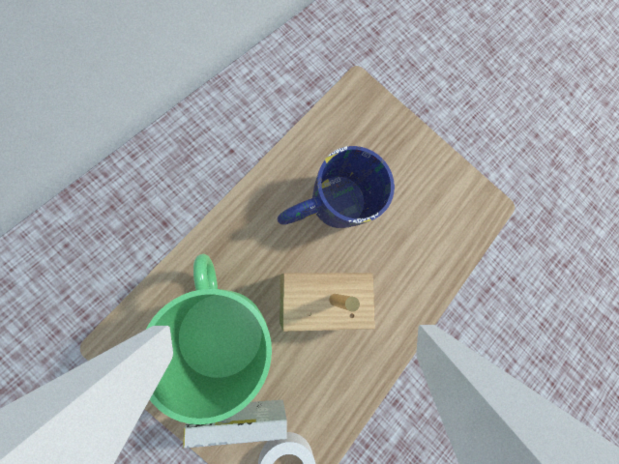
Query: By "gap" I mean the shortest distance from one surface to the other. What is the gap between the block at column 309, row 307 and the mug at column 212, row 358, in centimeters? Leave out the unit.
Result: 1.2
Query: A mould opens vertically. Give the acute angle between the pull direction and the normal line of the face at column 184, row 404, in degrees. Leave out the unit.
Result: 88
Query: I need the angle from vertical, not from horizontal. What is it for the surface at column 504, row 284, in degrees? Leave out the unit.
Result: 90
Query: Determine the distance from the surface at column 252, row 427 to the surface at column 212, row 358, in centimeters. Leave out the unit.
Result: 7.4
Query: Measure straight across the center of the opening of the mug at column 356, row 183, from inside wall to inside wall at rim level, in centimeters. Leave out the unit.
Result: 6.4
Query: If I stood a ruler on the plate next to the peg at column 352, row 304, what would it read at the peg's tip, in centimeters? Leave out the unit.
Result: 5.3
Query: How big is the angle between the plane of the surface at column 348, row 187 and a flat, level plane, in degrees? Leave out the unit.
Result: 1
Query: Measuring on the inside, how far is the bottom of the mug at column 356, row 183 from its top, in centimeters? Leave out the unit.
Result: 6.1
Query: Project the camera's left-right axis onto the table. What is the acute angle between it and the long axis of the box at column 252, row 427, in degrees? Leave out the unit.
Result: 1
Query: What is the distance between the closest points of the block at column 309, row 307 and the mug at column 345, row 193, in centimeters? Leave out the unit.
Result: 4.4
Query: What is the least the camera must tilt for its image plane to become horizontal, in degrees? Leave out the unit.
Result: 12
